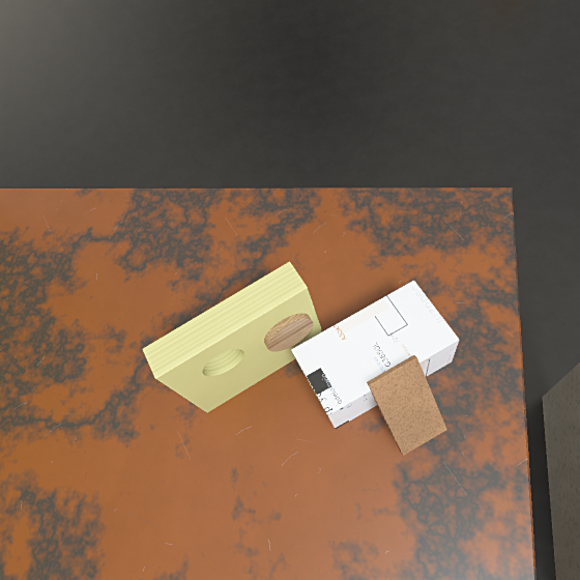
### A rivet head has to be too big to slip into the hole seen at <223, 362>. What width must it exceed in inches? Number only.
1.6

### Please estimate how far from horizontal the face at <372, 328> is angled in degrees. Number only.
0

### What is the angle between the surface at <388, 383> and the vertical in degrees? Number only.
37

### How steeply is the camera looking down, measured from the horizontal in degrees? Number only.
62

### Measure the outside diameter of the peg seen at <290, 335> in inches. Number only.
1.9

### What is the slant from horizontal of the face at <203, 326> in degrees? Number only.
0

